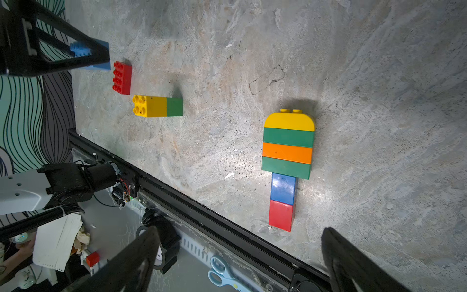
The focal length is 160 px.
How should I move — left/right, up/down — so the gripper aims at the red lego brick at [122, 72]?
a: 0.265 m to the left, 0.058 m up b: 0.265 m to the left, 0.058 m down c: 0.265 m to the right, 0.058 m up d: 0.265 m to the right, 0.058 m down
a
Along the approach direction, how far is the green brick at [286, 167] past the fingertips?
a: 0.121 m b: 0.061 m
a
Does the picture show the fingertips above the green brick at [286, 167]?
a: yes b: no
b
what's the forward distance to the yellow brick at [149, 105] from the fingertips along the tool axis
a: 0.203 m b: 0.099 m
a
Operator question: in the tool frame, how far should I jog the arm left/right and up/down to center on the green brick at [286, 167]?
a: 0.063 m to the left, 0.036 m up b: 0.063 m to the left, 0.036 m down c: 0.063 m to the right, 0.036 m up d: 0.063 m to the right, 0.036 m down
d
